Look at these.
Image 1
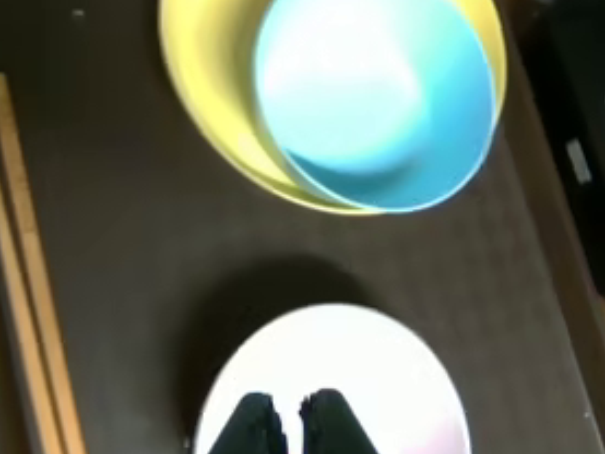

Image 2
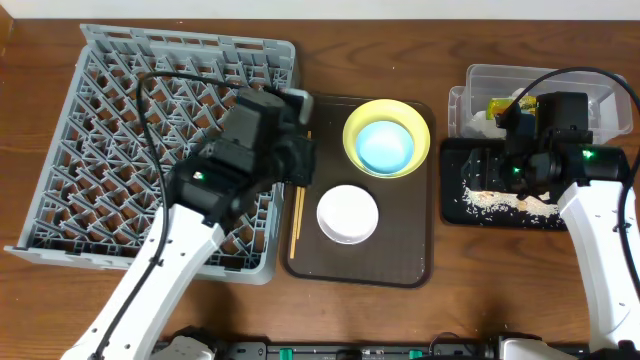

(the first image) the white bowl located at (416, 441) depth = 33.0 centimeters
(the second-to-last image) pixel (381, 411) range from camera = 33.3 centimeters
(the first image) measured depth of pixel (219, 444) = 7.9 centimeters
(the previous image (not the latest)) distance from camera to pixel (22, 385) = 29.1 centimeters
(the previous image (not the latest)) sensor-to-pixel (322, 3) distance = 34.6 centimeters
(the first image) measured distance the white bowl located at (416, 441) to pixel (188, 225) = 14.3 centimeters
